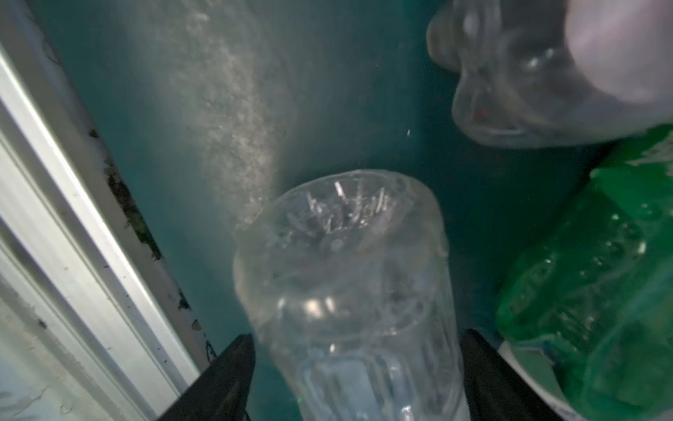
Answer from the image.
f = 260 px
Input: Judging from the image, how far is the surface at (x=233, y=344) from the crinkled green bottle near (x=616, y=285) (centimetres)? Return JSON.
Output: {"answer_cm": 12.7}
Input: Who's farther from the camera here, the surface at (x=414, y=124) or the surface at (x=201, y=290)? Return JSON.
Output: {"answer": "surface at (x=201, y=290)"}
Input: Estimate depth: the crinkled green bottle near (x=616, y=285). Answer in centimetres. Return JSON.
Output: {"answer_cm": 7.9}
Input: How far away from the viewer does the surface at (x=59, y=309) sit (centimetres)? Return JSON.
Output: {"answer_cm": 13.5}
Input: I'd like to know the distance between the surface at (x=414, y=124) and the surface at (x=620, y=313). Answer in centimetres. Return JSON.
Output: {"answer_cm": 8.7}
